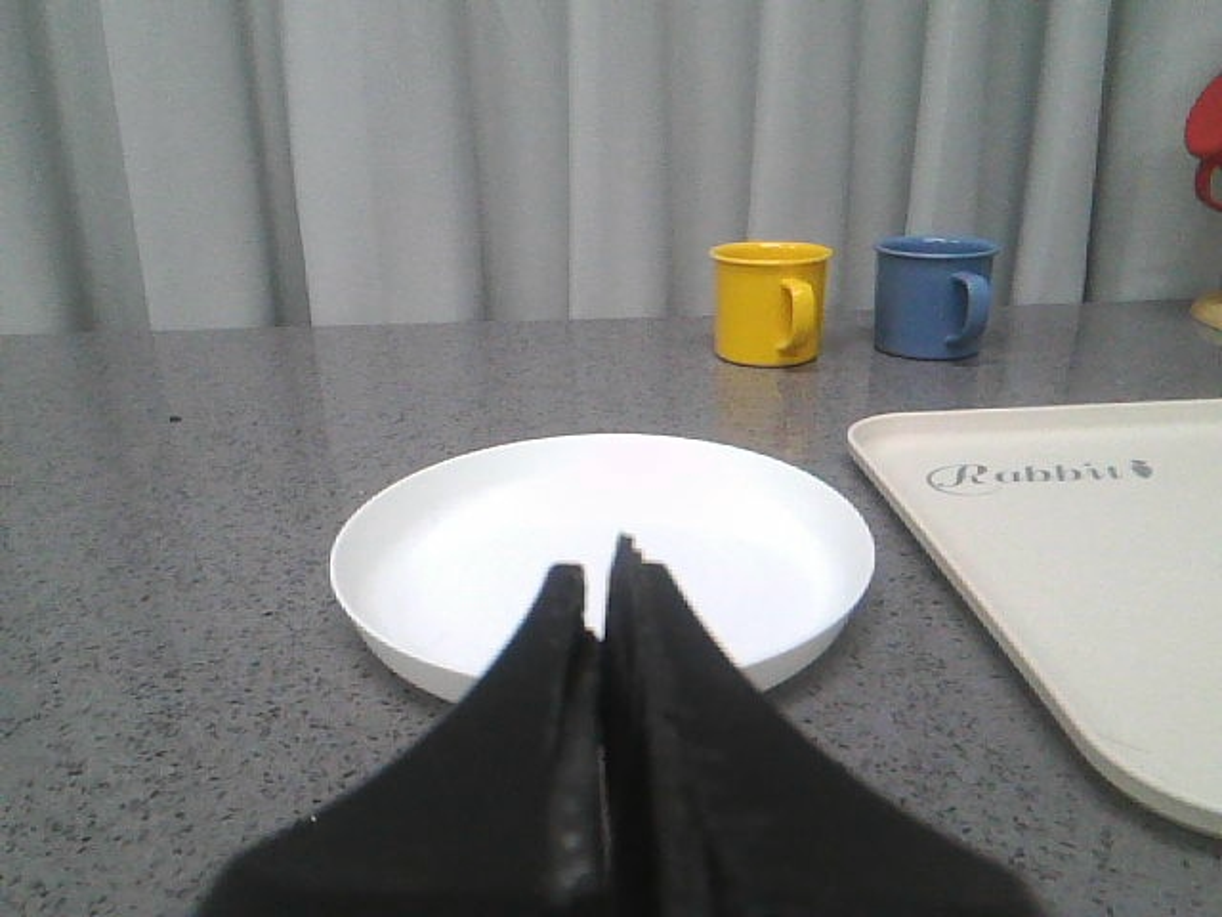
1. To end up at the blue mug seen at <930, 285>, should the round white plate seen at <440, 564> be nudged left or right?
right
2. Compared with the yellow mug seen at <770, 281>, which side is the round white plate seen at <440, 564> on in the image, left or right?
left
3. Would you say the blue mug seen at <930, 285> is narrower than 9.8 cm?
Yes.
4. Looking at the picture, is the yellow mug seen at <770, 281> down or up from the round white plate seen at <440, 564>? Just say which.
up
